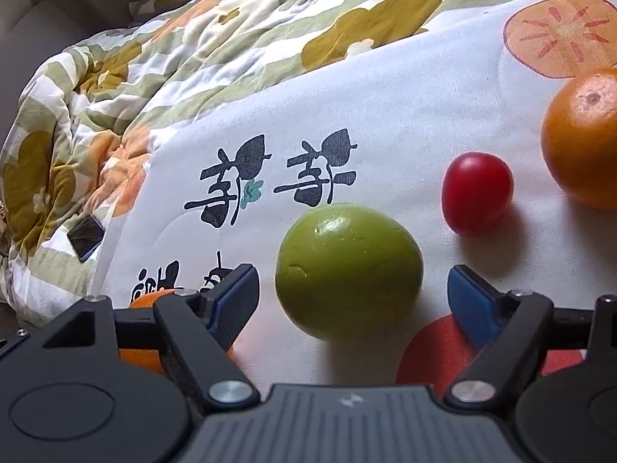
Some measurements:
1. Looking at the picture, what's the actual width of the green fruit at [349, 267]? Tell me briefly.
Around 2 inches, I'd say.
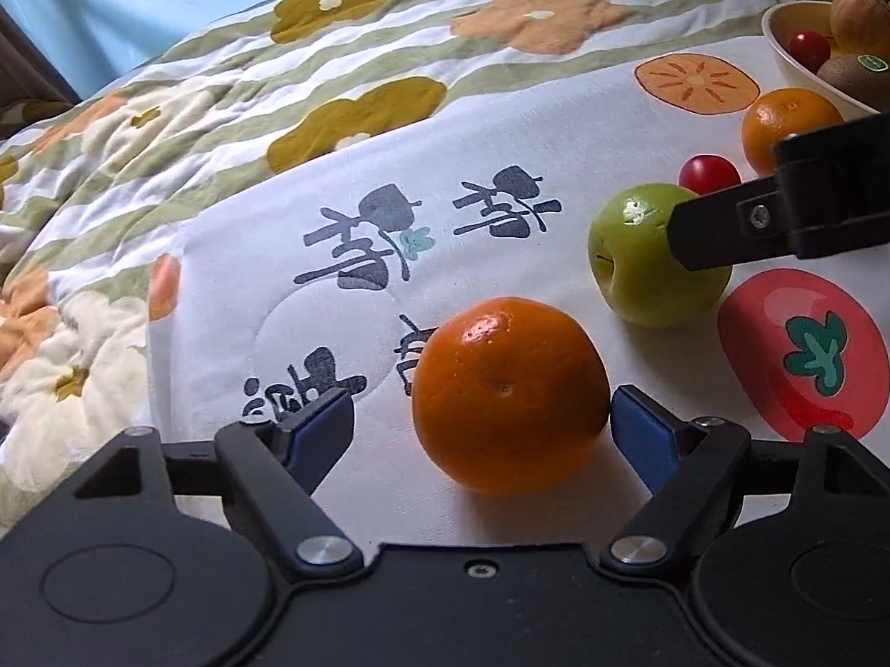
2. Looking at the picture, what's the actual width of the small orange at [508, 388]? Tell me briefly.
Around 2 inches, I'd say.
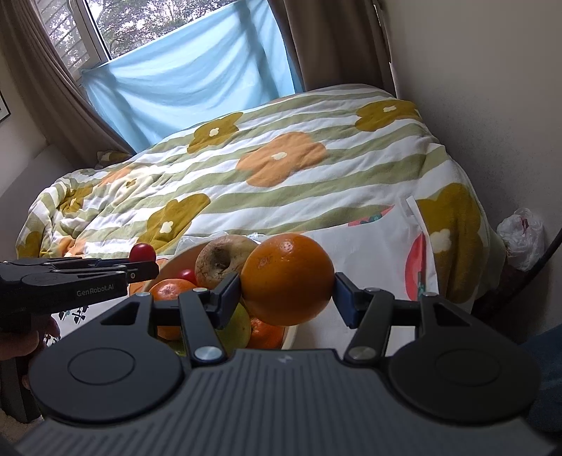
3. Looking at the picture, what's the actual width of the orange at [287, 274]? Tell me briefly.
Around 2 inches, I'd say.
